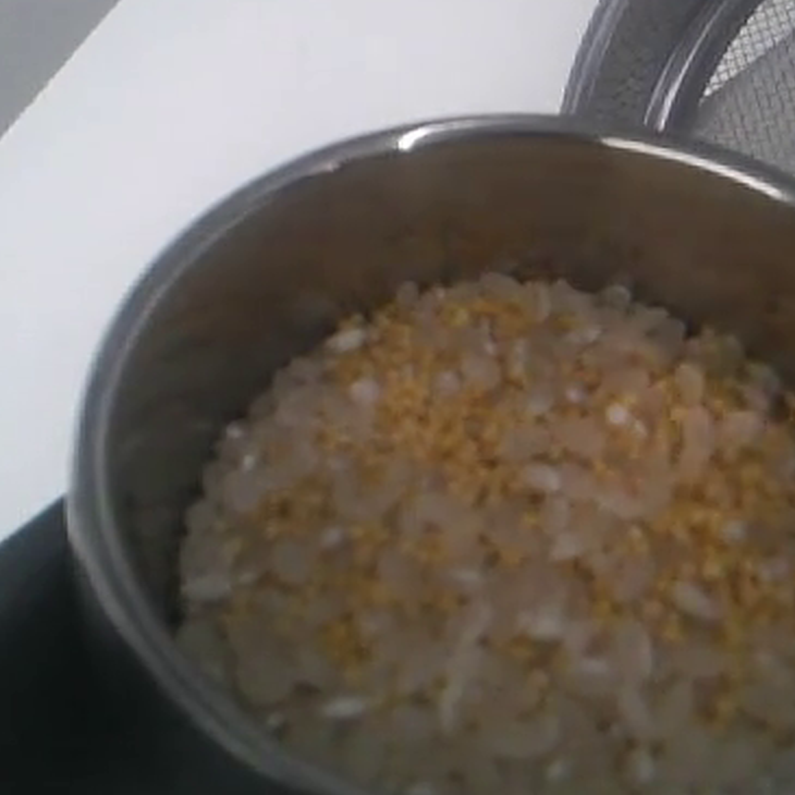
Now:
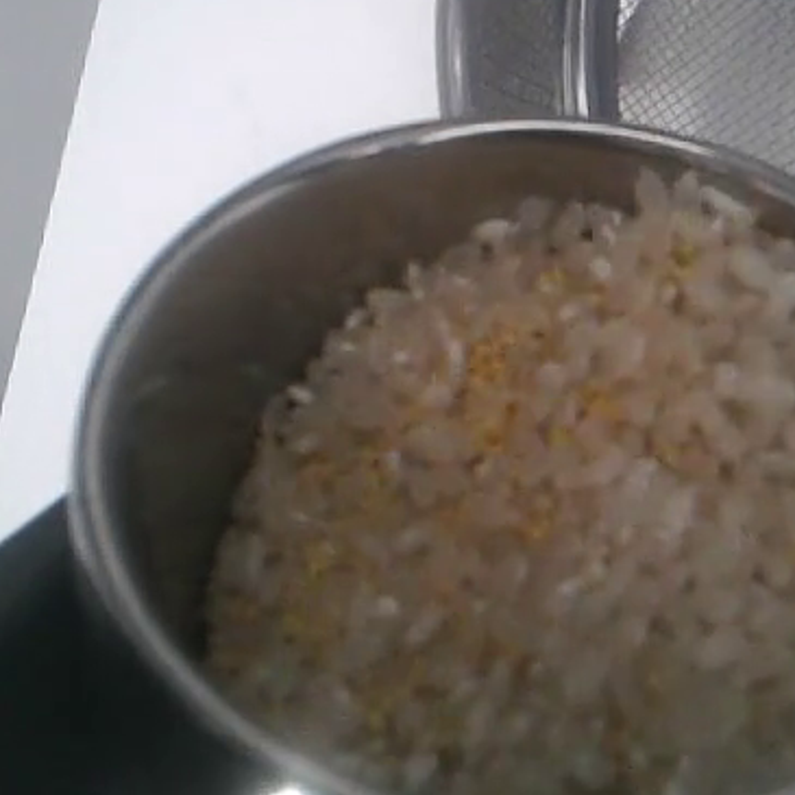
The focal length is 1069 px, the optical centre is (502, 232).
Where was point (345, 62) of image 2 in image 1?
[418, 56]
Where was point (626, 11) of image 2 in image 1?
[714, 89]
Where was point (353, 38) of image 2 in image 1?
[434, 39]
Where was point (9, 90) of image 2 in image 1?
out of view
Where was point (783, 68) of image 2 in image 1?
out of view
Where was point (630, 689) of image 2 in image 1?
on the gripper
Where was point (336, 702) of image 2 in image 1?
on the gripper
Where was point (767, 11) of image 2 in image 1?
out of view
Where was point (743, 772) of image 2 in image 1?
on the gripper
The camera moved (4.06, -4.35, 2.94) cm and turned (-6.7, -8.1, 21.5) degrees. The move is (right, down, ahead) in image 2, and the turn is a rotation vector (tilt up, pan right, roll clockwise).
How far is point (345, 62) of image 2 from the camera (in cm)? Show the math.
Same point in image 1: (418, 56)
Lens distortion: small
Without the rotation = (418, 56) rotated by (6.7, 8.1, -21.5) degrees = (482, -55)
Disparity in x = 482 - 345 = 137 px
Pixels from centre = 482 - 502 = -20 px
Depth = (focal length × move right - pixels from centre × move ahead) / disparity = (1069 × 4.06 - (-20) × 2.94) / 137 = (4340.14 - (-58.8)) / 137 = 4398.94 / 137 = 32.1 cm
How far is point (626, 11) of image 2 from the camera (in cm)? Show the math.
Same point in image 1: (714, 89)
Lens distortion: small
Without the rotation = (714, 89) rotated by (6.7, 8.1, -21.5) degrees = (784, -148)
Disparity in y = -148 - 11 = -159 px
Pixels from centre = -148 - 232 = -380 px
Depth = (focal length × move down - pixels from centre × move ahead) / disparity = (1069 × (-4.35) - (-380) × 2.94) / (-159) = (-4650.15 - (-1117.2)) / (-159) = -3532.95 / (-159) = 22.2 cm
